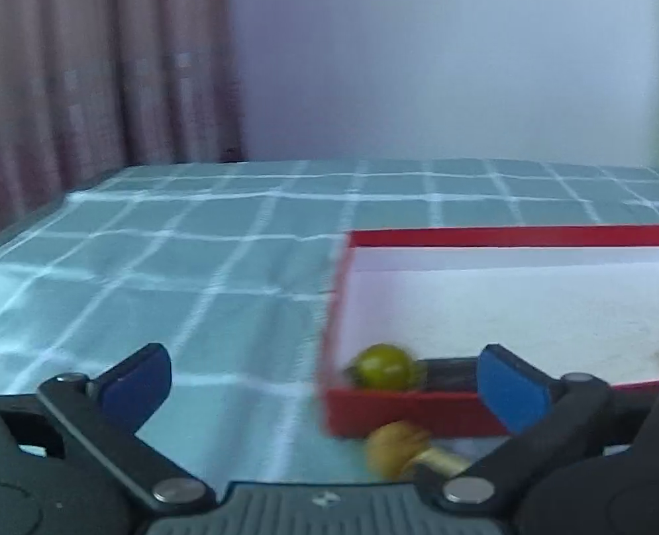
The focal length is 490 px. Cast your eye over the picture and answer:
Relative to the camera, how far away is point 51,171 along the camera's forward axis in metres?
0.84

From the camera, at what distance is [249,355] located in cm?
30.4

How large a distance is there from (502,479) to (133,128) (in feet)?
3.63

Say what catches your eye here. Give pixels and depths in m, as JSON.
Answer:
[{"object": "tray", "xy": [406, 410], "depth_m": 0.221}, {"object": "bench", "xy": [181, 274], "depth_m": 0.405}, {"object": "brownish fruit", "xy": [396, 447], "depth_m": 0.205}, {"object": "green fruit", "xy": [384, 365], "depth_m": 0.244}]

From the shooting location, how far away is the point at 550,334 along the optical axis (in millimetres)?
301

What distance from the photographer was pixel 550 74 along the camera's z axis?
101.4 centimetres

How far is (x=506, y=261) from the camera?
380 millimetres

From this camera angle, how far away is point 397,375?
24.2 centimetres

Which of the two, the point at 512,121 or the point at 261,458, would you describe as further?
the point at 512,121

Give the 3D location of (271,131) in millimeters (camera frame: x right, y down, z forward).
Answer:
(-166, -385, 1359)

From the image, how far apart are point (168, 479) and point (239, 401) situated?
0.21m

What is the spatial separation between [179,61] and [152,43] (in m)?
0.19

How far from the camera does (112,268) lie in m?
0.42

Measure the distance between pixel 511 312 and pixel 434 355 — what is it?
0.244ft

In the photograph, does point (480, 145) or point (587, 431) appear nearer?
point (587, 431)

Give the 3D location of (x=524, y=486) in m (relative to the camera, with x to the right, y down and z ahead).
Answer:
(0.029, 0.033, 0.064)

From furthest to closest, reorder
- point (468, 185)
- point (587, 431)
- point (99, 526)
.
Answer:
point (468, 185), point (587, 431), point (99, 526)

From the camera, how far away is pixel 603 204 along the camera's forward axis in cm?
50.8
